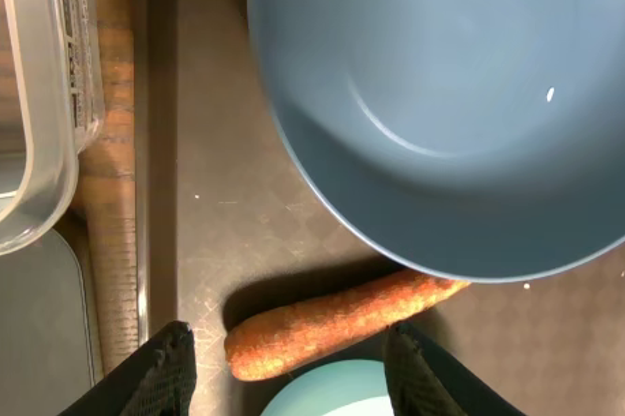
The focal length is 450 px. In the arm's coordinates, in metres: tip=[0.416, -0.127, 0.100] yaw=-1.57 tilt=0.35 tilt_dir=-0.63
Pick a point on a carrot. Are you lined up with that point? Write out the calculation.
Carrot: pixel (299, 332)
Where the gripper would land: (234, 222)
Offset right in the image: about 0.025 m
Offset up in the image: about -0.042 m
Image right, in the arm's axes = (cos(yaw), sin(yaw)) = (cos(-1.57), sin(-1.57)) = (0.001, -1.000)
Image up, in the arm's axes = (-sin(yaw), cos(yaw)) = (1.000, 0.001)
Move = offset right * image right + offset up * image up = 0.025 * (0.001, -1.000) + (-0.042) * (1.000, 0.001) = (-0.042, -0.025) m
Goal = tip + move = (0.416, -0.127) + (-0.042, -0.025) = (0.374, -0.152) m
Length of the move = sqrt((-0.042)^2 + (-0.025)^2) = 0.049 m
Lined up (within 0.02 m)? 0.049 >= 0.02, so no
